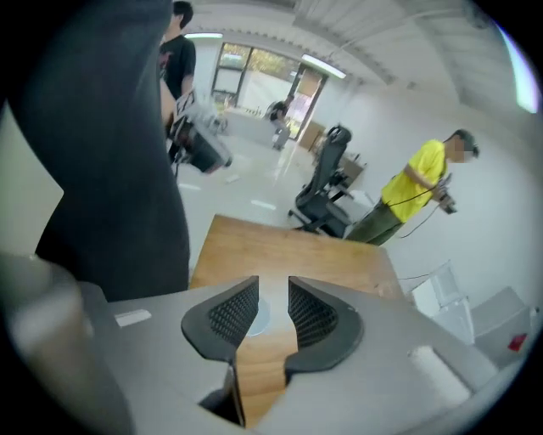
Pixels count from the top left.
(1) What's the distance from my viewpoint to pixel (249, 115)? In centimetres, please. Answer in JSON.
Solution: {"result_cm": 270.2}
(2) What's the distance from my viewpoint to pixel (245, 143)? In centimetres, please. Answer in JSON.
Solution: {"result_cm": 287.6}
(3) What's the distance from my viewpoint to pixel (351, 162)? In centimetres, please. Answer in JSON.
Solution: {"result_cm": 231.8}
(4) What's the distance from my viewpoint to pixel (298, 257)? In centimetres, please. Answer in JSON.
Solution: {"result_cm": 41.9}
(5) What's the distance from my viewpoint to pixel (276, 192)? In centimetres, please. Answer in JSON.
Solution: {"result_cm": 195.2}
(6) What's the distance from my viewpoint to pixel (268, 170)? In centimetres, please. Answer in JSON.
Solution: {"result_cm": 233.0}
